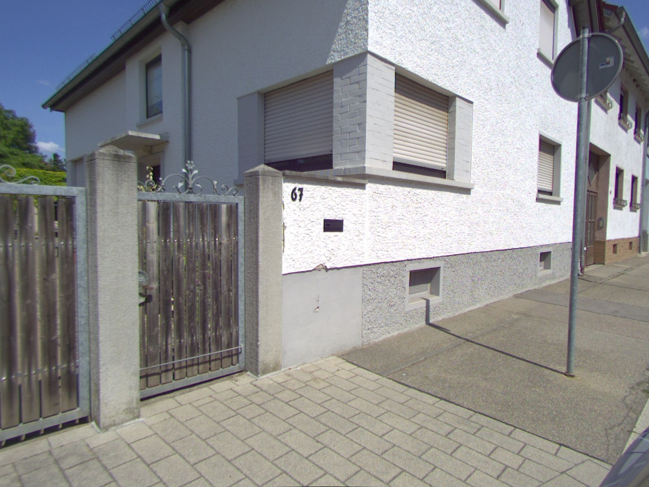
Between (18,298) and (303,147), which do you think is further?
(303,147)

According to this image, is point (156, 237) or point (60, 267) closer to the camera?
point (60, 267)

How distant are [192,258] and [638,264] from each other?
53.4 feet

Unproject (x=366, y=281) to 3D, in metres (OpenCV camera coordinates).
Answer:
(0.48, 0.42, 4.59)

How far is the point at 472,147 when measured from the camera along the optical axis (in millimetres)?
6273

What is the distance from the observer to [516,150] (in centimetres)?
747

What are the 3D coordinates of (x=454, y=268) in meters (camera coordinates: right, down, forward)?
(1.95, 0.36, 6.05)

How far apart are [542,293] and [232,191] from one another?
22.7 feet

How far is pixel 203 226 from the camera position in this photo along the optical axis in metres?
3.39

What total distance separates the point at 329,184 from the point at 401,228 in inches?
54.0

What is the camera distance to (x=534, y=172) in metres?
8.22

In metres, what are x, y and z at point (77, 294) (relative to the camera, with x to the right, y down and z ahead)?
(-1.67, 0.33, 2.73)

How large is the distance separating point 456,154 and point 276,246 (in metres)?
3.58

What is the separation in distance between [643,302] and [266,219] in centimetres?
787

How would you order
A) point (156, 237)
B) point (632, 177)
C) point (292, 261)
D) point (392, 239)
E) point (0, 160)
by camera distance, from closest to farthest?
1. point (156, 237)
2. point (292, 261)
3. point (392, 239)
4. point (632, 177)
5. point (0, 160)

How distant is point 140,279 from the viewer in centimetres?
304

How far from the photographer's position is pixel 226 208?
3.53 metres

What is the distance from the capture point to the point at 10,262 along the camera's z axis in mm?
2492

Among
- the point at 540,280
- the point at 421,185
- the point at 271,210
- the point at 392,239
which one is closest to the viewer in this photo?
the point at 271,210

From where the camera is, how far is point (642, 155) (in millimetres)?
17534

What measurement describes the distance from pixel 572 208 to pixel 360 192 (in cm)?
831

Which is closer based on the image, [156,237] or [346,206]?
[156,237]

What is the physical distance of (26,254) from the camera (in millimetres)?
2504
